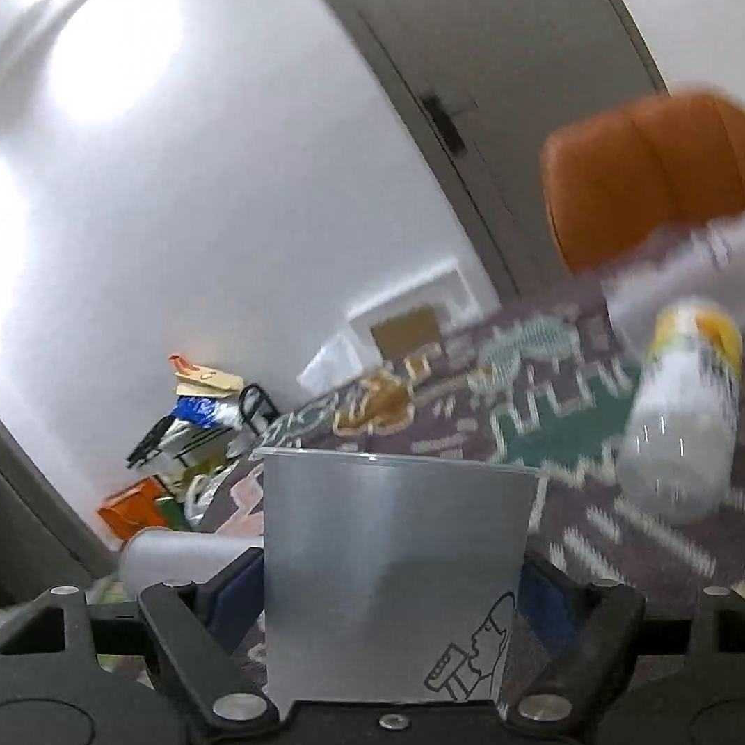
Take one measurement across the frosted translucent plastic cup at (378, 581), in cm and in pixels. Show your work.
Real span ~ 6.4 cm
Edges: (265, 583), (519, 579)
Span in the image = sqrt((519 - 265)**2 + (583 - 579)**2) = 254 px
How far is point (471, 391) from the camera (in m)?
0.481
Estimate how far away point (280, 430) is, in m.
0.675
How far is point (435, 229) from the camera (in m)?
1.697
